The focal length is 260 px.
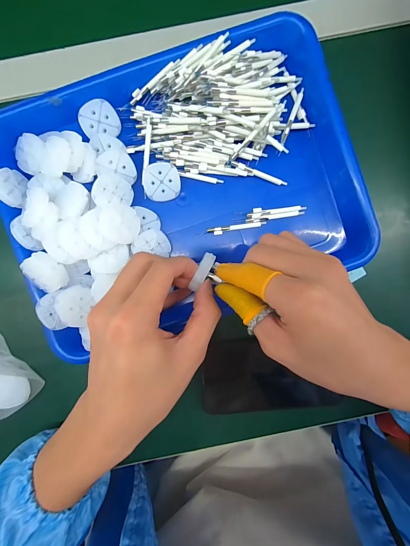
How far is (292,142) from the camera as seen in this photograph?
267 mm

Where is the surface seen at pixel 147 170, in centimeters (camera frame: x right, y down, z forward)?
(-5.5, -9.8, 25.2)

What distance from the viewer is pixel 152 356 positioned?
6.50 inches

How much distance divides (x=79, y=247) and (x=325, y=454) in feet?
1.213

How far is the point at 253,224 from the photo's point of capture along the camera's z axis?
266mm

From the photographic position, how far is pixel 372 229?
0.251m

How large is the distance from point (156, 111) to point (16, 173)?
14.4 centimetres

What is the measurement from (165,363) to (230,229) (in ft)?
0.486

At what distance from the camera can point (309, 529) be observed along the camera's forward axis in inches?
9.05

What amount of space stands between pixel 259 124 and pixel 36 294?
10.00 inches

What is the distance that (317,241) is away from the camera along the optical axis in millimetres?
271

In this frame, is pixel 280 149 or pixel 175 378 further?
pixel 280 149

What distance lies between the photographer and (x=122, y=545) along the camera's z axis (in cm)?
21.6

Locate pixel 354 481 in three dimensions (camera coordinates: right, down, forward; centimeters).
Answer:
(14.3, 20.0, 25.0)

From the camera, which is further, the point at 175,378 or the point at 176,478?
the point at 176,478

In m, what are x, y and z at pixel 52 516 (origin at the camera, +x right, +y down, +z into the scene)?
(-0.118, 0.189, 0.203)

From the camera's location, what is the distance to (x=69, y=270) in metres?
0.243

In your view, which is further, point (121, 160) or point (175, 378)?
point (121, 160)

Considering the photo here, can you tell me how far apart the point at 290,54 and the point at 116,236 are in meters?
0.246

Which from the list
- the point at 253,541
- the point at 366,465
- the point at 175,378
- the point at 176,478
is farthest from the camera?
the point at 176,478

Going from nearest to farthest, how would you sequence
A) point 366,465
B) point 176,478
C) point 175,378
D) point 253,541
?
point 175,378 < point 253,541 < point 366,465 < point 176,478

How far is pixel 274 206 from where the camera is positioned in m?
0.270

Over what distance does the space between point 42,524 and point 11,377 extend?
0.127 meters
